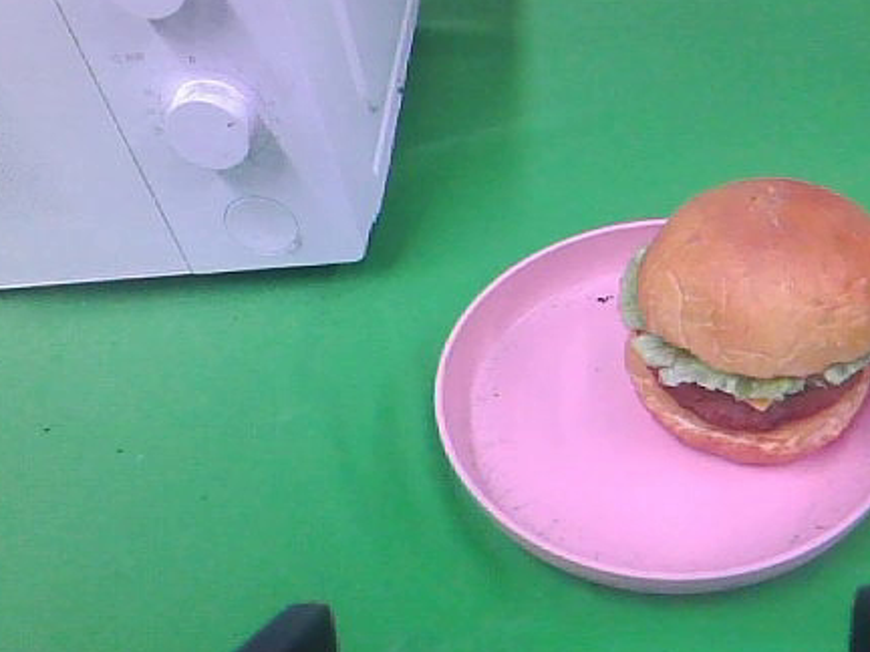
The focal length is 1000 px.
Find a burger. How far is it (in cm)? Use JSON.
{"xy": [764, 298], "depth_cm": 36.6}
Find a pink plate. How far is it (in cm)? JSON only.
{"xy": [552, 443], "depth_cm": 44.6}
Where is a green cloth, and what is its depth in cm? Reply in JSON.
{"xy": [182, 457], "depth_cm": 46.6}
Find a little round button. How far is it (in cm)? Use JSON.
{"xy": [262, 226], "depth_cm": 50.2}
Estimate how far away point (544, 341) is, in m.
0.488
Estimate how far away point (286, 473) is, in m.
0.456
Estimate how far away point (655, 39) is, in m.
0.684
